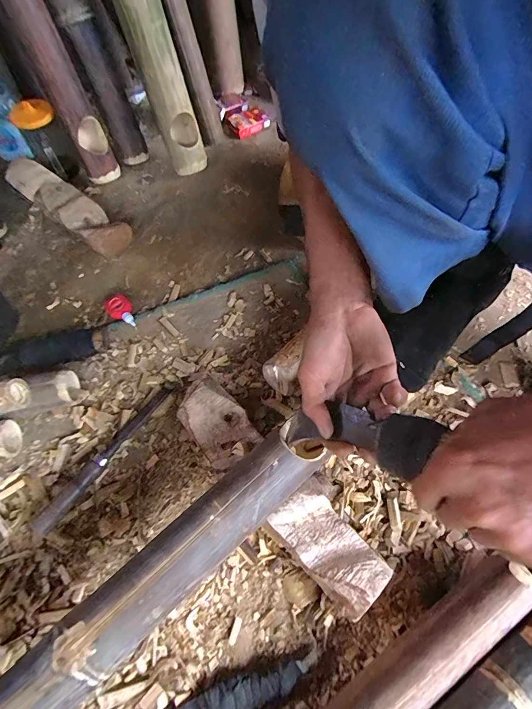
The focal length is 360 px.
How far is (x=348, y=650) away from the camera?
0.388m

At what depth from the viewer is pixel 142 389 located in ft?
1.811

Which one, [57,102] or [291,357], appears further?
[57,102]

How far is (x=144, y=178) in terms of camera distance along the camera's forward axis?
2.636 feet

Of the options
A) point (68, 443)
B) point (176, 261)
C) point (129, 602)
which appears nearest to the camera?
point (129, 602)

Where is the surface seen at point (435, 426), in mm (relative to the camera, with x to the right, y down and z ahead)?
(130, 56, 273)

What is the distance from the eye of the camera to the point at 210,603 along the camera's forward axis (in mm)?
412

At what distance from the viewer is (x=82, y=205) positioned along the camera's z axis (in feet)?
2.271

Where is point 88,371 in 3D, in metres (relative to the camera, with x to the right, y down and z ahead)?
(-0.275, 0.028, 0.566)

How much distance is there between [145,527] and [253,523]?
6.59 inches

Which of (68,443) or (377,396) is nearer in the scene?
(377,396)

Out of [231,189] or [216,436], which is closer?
[216,436]

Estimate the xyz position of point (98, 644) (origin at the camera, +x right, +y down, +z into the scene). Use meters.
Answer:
(-0.144, 0.251, 0.304)

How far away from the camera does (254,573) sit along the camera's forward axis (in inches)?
16.83

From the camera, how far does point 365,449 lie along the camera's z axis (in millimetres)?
318

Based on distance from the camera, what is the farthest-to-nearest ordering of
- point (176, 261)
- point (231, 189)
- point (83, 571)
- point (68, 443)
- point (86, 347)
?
point (231, 189)
point (176, 261)
point (86, 347)
point (68, 443)
point (83, 571)

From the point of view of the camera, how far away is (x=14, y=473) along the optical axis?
0.485 metres

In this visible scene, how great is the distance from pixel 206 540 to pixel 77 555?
20.2cm

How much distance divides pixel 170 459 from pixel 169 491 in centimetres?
4.4

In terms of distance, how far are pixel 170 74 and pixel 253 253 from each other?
1.133ft

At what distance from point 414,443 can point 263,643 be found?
0.306 metres

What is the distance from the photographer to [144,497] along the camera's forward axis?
472mm

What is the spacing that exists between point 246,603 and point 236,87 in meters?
1.078
